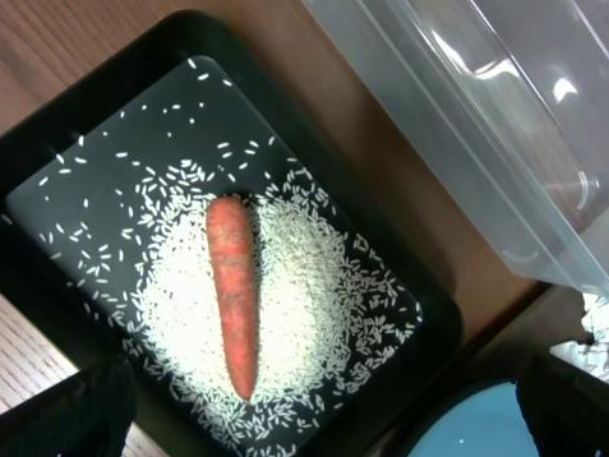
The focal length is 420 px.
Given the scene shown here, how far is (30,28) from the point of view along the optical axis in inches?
10.30

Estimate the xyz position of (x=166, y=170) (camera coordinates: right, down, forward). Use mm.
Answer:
(-89, -38, 273)

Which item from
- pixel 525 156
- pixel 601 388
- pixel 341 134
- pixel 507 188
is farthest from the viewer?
pixel 525 156

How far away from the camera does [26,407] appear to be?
7.0 cm

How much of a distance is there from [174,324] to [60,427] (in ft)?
0.667

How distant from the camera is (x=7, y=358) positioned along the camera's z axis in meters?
0.257

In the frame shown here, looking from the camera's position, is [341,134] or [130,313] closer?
[130,313]

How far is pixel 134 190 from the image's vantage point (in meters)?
0.270

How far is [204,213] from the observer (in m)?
0.277

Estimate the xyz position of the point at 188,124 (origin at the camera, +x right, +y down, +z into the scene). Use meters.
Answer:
(-0.076, -0.068, 0.276)

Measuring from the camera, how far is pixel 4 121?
0.849 ft

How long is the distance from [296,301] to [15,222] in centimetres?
18.1

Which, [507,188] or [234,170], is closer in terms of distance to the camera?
[507,188]

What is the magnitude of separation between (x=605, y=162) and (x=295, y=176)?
0.248 m

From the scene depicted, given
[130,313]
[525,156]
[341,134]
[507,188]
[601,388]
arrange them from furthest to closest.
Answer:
[525,156] > [341,134] > [130,313] > [507,188] > [601,388]

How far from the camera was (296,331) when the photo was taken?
0.287 metres

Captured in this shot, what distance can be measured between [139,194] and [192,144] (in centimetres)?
4.6

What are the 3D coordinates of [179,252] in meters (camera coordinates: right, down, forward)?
(-0.081, 0.015, 0.274)

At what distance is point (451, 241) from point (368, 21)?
0.551 ft

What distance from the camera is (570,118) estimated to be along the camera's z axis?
317mm

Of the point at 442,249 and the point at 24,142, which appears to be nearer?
the point at 24,142

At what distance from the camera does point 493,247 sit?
31.4cm

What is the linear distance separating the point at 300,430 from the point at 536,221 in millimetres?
207
